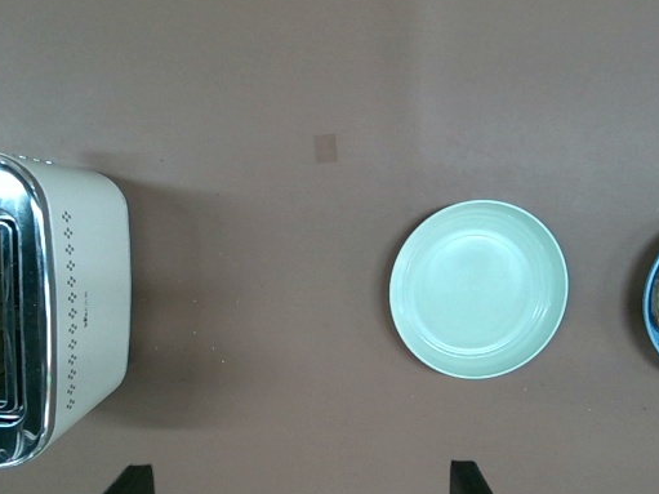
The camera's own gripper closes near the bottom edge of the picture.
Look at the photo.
**Question:** how far do I still have to push forward to be even with the toaster at pixel (27, 286)
Use a full sentence.
**Answer:** The remaining forward travel before the fingers are even with the toaster at pixel (27, 286) is 21.2 centimeters.

**Question:** Where is the pale mint-green plate at pixel (480, 272) relative to my fingertips, in my own frame? Use a full sentence.
**Answer:** To land the fingertips on the pale mint-green plate at pixel (480, 272), translate the gripper 17.0 centimeters right, 4.1 centimeters up and 40.1 centimeters forward.

**Question:** If the gripper were to line up with the toaster at pixel (27, 286), would it shift left or right? Use a full sentence.
**Answer:** The toaster at pixel (27, 286) is positioned to the gripper's left.

**Question:** Up or down, going by the wrist camera, to point the end effector at the toaster at pixel (27, 286)? Use a full sentence.
**Answer:** In image space, the end effector points at the toaster at pixel (27, 286) after moving up.

